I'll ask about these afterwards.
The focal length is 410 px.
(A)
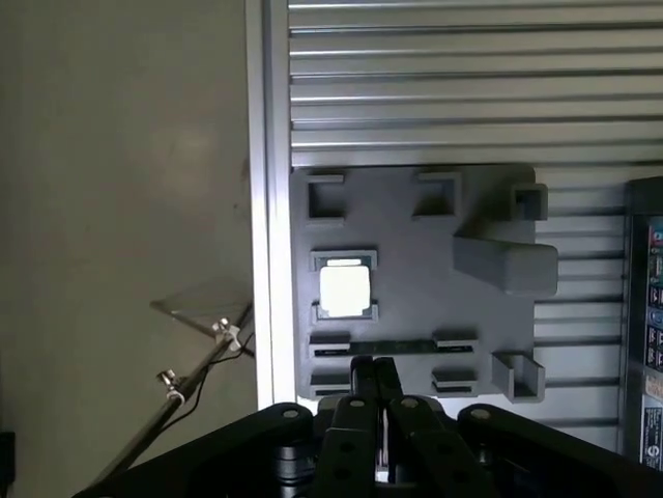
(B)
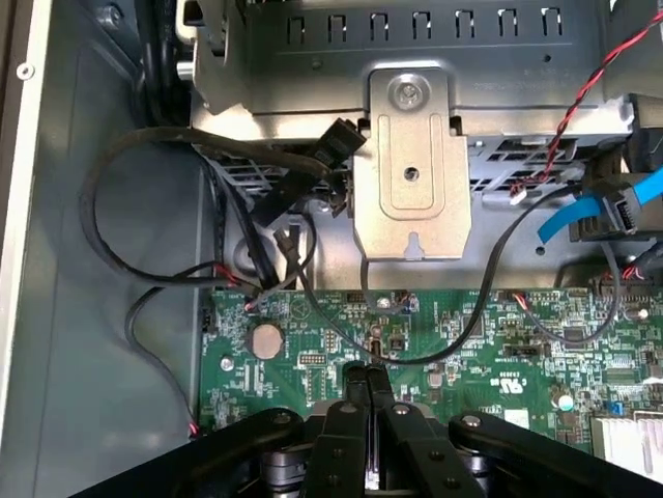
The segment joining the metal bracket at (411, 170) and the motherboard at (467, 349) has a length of 12cm.
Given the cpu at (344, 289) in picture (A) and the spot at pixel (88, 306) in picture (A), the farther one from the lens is the spot at pixel (88, 306) in picture (A).
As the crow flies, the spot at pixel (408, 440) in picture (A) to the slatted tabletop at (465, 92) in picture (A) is 34cm.
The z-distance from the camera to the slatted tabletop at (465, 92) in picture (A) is 36cm.
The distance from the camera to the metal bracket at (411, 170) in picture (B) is 17cm.
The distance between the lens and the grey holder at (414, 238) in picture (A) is 36cm.
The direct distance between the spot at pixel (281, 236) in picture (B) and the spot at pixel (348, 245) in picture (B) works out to 7cm.
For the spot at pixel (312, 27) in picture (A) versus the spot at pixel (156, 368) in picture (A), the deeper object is the spot at pixel (156, 368) in picture (A).
